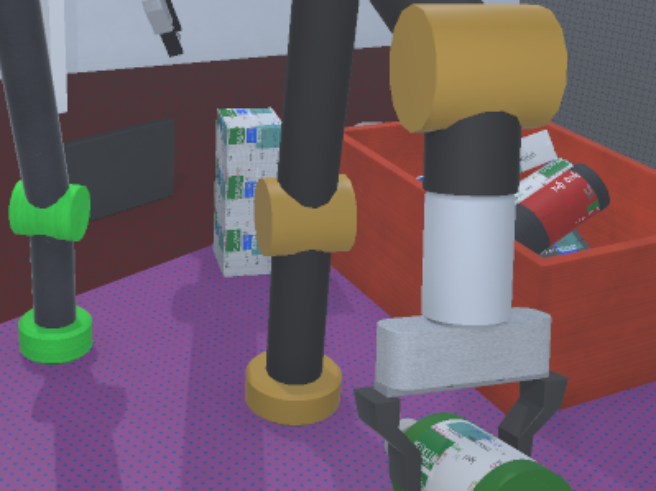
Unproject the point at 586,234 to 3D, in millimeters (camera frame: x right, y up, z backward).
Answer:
(326, 15, -1261)

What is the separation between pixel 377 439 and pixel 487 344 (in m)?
0.384

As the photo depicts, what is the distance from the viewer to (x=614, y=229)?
121.7cm

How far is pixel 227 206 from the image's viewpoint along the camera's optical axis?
1.170m

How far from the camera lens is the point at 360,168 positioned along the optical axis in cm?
115.7

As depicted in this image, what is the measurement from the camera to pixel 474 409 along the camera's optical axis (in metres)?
0.992

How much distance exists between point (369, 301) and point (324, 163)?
1.194ft

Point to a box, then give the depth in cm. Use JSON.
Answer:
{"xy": [235, 184], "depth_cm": 116.1}

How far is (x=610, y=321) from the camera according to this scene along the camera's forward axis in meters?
0.984

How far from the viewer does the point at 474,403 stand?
100.2 centimetres

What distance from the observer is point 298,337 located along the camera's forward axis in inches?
36.36

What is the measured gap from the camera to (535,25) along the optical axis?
1.775 ft

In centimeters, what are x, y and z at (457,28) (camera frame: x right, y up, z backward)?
(6.9, 11.5, -52.6)

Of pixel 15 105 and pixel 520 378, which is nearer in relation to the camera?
pixel 520 378

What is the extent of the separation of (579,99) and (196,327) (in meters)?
0.870

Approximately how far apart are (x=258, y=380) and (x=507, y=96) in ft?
1.603
